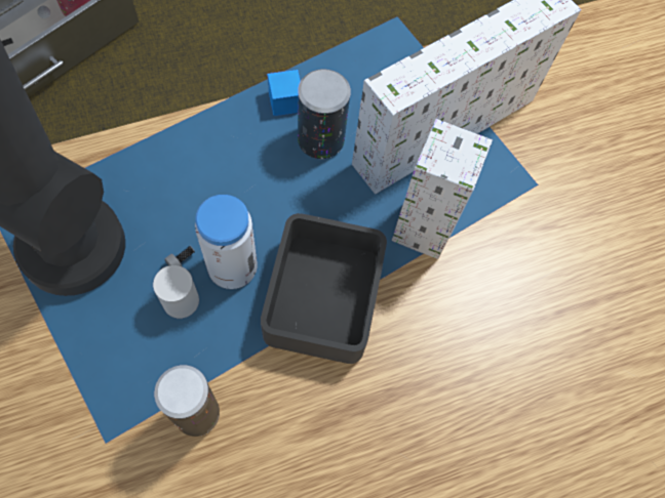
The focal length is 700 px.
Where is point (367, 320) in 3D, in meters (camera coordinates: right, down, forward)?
(0.041, 0.083, 0.822)

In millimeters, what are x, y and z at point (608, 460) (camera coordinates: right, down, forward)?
(324, 249, 833)

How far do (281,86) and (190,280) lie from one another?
312mm

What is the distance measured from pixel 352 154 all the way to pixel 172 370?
413 millimetres

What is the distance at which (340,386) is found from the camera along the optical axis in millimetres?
851

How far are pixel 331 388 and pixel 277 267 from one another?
160 millimetres

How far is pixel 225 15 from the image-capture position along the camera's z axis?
185.6cm

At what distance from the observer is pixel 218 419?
2.692 ft

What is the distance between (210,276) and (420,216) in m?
0.27

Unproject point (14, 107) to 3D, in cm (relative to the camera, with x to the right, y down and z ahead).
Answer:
(-27.4, -12.3, 60.3)

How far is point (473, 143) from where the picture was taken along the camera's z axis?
2.504 feet

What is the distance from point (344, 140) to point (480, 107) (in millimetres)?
189

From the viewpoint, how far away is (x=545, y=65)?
3.070 feet

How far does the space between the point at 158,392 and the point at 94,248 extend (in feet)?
0.81

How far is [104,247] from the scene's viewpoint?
0.87m

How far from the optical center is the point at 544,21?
33.10 inches

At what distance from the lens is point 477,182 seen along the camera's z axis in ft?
3.18

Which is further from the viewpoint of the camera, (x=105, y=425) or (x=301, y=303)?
(x=301, y=303)

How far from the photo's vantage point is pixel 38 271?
2.795 ft
